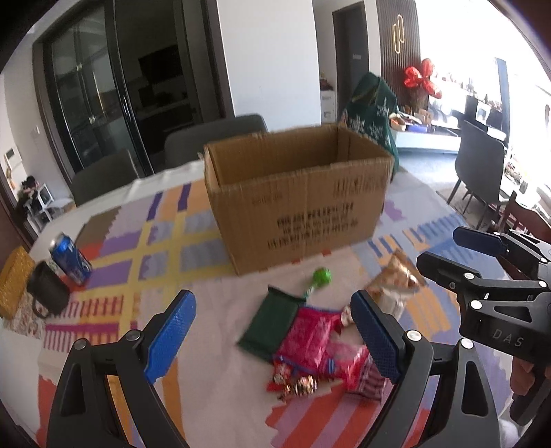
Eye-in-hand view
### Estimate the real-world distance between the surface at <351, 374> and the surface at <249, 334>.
approximately 12.6 cm

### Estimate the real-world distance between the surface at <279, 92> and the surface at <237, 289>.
approximately 133.2 cm

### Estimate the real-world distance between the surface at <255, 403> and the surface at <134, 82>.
approximately 394.4 cm

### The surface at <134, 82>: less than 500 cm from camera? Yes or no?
yes

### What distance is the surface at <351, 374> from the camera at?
approximately 16.9 cm

